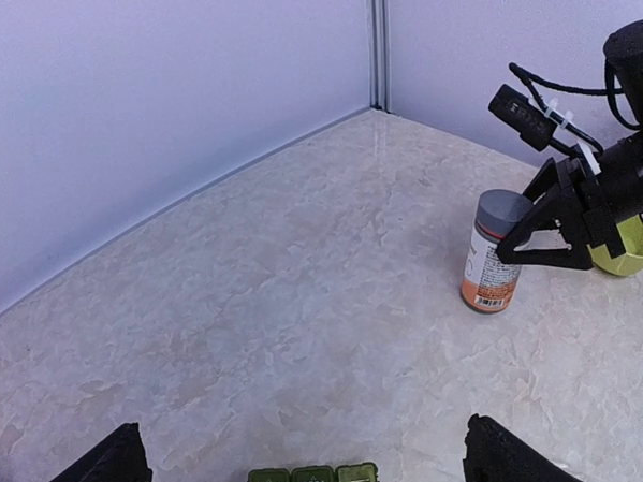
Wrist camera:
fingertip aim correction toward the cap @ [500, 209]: 162 millimetres to the right; 0 millimetres up
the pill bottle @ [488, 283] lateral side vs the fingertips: Right
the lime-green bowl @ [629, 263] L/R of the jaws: Right
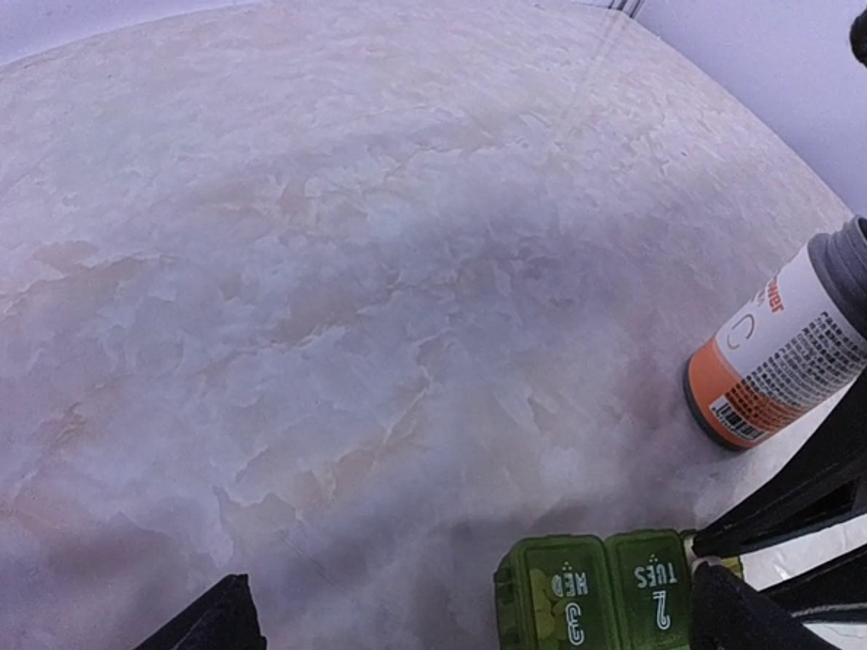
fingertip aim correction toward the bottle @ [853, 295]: 127 millimetres to the right; 43 millimetres up
